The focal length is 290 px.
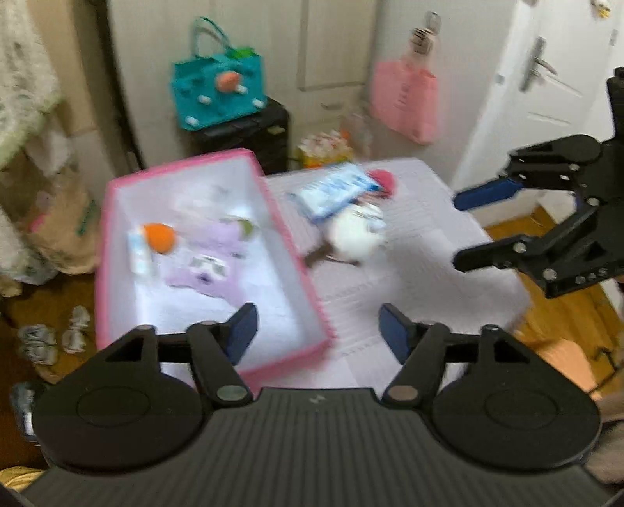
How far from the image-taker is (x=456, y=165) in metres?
0.936

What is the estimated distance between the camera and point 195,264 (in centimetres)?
33.6

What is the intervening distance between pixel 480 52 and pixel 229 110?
828 mm

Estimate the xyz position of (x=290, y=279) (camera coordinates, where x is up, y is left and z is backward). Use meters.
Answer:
(-0.043, 0.028, -0.322)

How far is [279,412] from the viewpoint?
53mm

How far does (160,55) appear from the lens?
721 mm

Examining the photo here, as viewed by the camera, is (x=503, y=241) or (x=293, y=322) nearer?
(x=503, y=241)

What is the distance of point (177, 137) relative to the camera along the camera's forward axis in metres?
0.982

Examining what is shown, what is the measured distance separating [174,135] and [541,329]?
1806 mm

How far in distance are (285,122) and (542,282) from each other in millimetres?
976

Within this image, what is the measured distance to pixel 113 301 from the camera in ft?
0.800

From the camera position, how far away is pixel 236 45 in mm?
840

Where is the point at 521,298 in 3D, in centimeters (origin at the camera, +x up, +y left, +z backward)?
(-9.4, -34.2, -38.8)

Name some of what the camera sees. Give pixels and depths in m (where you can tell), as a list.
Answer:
- purple plush (203,268): 0.332 m
- pink box (291,250): 0.286 m
- pink pompom (384,179): 0.469 m
- orange sponge (157,237): 0.359 m
- blue wipes pack (335,191): 0.455 m
- white door (546,90)

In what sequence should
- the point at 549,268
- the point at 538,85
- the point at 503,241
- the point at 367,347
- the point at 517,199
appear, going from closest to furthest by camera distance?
the point at 549,268 < the point at 503,241 < the point at 367,347 < the point at 538,85 < the point at 517,199

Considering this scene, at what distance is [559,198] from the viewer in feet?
4.220

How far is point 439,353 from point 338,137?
1.378 meters

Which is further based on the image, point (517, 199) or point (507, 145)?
point (517, 199)
